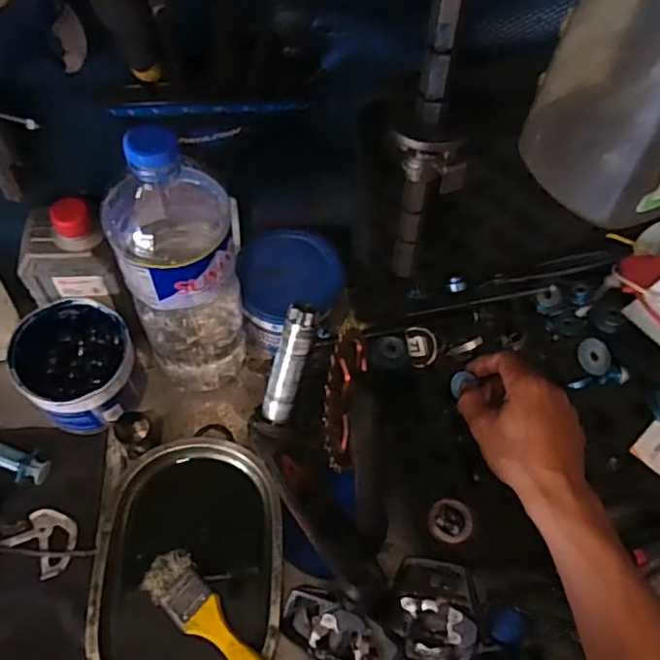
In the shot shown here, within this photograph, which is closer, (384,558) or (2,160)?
(2,160)

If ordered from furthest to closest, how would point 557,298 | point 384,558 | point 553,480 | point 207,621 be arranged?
1. point 557,298
2. point 384,558
3. point 207,621
4. point 553,480

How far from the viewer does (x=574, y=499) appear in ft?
1.436

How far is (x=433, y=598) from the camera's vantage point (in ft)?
1.615

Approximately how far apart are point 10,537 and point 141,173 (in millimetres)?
363

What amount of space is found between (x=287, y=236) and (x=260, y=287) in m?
0.058

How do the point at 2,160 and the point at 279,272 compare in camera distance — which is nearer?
the point at 2,160

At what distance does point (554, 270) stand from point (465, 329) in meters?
0.111

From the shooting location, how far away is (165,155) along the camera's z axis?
1.221 ft

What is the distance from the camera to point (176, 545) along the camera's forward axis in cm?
55.2

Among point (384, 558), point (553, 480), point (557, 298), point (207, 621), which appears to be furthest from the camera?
point (557, 298)

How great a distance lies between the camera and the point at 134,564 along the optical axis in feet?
1.770

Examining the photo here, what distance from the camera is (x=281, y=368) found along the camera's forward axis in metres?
0.545

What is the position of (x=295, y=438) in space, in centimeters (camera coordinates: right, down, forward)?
(-3.2, 10.2, 57.2)

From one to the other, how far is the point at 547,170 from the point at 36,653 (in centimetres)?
53.2

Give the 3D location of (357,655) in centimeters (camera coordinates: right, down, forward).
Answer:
(2.2, 25.5, 47.6)

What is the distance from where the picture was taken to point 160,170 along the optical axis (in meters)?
0.376

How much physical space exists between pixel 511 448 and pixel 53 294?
0.419 meters

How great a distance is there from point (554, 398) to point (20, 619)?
475 mm

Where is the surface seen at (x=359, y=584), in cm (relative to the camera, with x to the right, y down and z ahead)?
(2.2, 19.1, 45.6)

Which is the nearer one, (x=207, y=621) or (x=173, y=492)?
(x=207, y=621)

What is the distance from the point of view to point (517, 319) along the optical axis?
62.7cm

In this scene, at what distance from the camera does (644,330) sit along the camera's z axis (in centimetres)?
60.0
